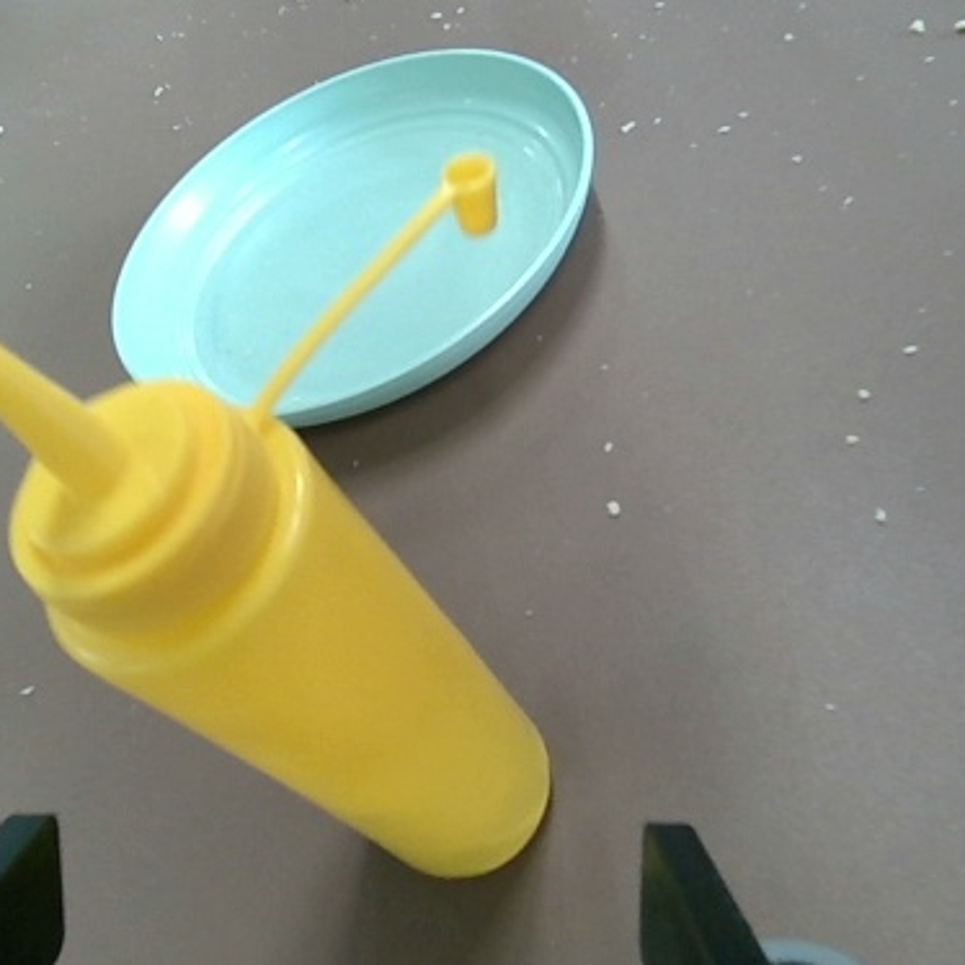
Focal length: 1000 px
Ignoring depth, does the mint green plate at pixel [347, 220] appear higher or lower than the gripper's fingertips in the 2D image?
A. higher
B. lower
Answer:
A. higher
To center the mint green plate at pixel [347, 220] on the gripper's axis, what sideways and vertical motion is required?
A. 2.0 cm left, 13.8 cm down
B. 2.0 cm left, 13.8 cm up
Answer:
B. 2.0 cm left, 13.8 cm up
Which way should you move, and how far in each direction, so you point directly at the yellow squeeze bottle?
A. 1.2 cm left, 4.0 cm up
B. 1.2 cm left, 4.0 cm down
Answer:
A. 1.2 cm left, 4.0 cm up
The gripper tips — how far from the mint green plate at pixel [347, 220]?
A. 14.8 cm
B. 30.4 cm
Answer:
B. 30.4 cm
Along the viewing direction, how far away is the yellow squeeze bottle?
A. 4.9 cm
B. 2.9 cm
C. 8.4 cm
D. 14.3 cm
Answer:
D. 14.3 cm
